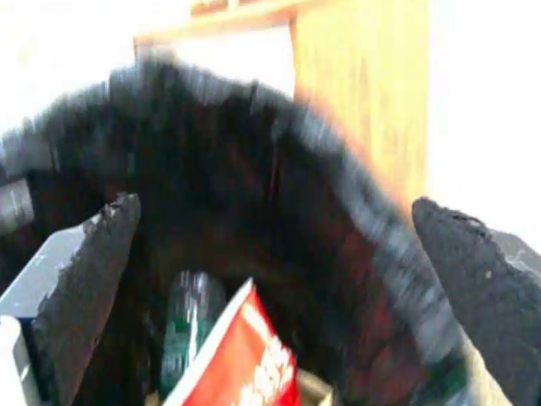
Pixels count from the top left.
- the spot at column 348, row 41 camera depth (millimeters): 410
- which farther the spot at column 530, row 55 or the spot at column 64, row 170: spot at column 530, row 55
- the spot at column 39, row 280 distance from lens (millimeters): 75
